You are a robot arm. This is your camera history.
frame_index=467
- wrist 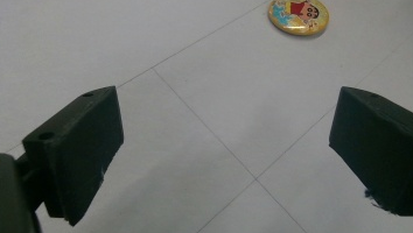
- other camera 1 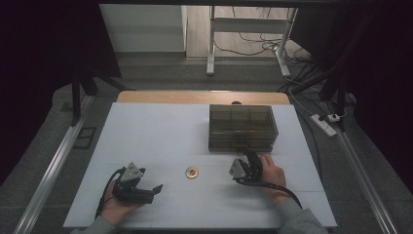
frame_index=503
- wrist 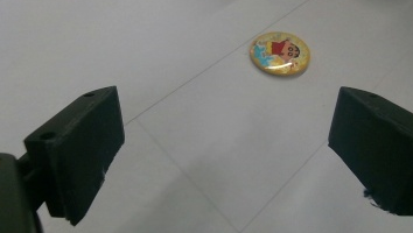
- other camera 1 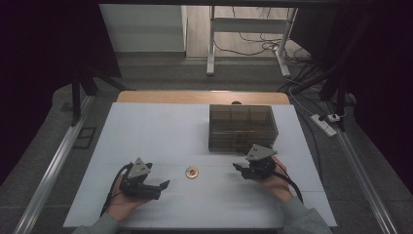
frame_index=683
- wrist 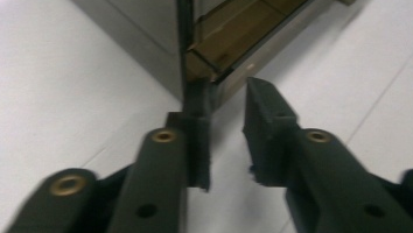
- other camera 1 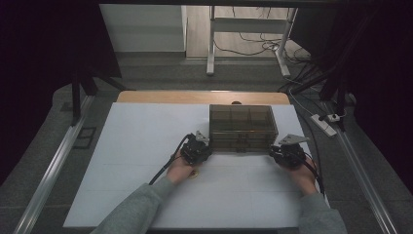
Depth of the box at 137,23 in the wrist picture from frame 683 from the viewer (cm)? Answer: about 9.9 centimetres
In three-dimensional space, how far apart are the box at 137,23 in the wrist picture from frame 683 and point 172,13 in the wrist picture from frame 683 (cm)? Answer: about 3.0 centimetres
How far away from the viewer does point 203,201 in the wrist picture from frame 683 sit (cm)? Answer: about 10.8 centimetres
